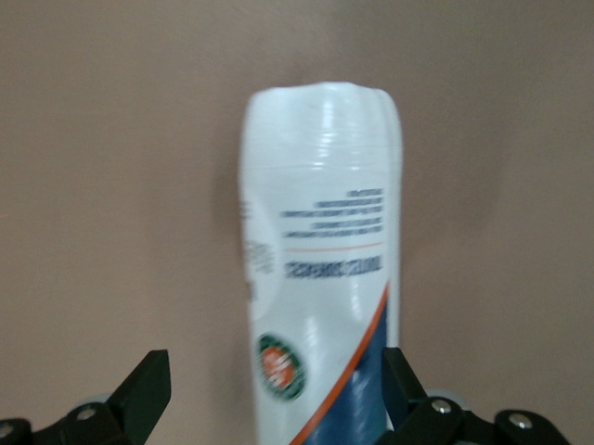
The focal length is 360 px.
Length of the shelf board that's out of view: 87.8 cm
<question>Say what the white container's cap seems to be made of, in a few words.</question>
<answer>White plastic</answer>
<question>Which is closer: the spot at pixel [570, 116], the spot at pixel [339, 225]?</question>
<answer>the spot at pixel [339, 225]</answer>
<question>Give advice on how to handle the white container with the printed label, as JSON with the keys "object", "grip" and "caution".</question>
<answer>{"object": "white container with printed label", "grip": "close the jaws evenly around the sides of the body", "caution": "avoid squeezing hard or pulling on the cap"}</answer>
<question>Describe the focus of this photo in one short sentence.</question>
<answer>The photo is blurry, so the small print on the container can't be read clearly.</answer>
<question>Work out whether the can seen at [320, 231] or the spot at pixel [463, 404] is the more distant one.</question>
<answer>the spot at pixel [463, 404]</answer>
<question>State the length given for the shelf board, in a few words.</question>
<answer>87.8 cm</answer>
